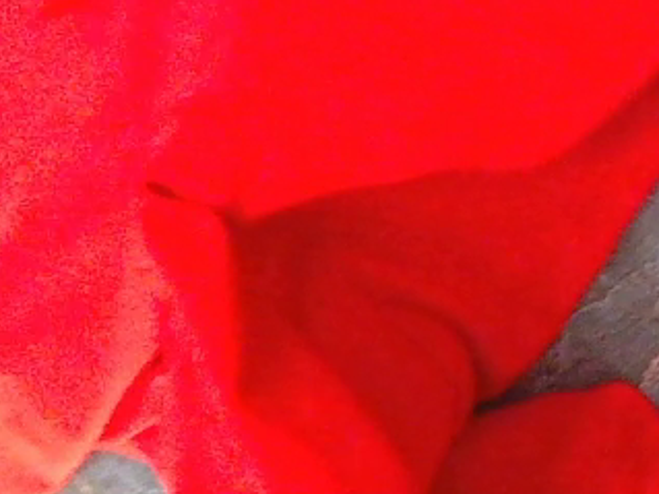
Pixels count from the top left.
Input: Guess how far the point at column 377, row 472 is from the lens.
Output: 11.7 centimetres
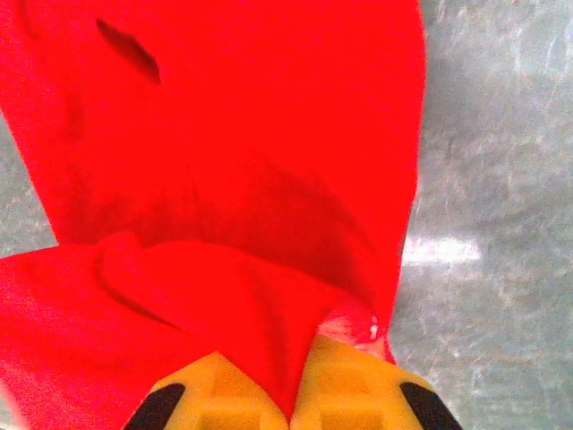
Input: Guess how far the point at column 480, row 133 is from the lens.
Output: 14.3 centimetres
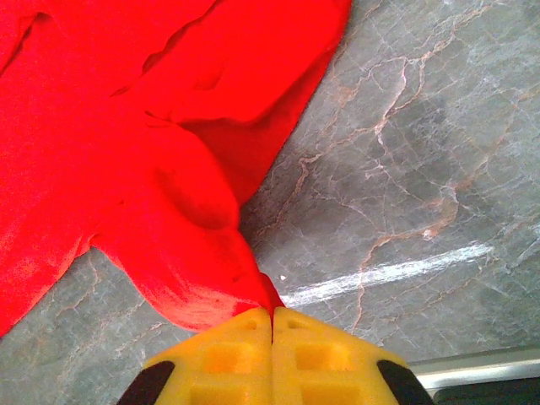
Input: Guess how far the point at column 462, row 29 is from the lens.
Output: 15.9 centimetres
